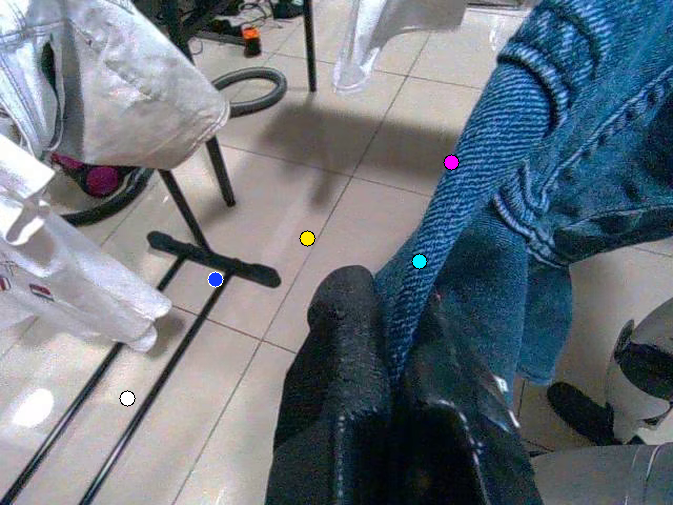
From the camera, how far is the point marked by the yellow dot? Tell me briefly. 1101 millimeters, roughly.
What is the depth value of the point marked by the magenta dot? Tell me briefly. Its depth is about 68 millimeters.
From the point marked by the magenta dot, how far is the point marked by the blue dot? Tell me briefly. It's about 1018 millimeters.
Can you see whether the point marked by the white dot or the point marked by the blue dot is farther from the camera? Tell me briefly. That's the point marked by the blue dot.
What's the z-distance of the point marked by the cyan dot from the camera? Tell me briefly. Estimated at 66 millimeters.
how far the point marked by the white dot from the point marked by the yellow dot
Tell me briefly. My estimate is 537 millimeters.
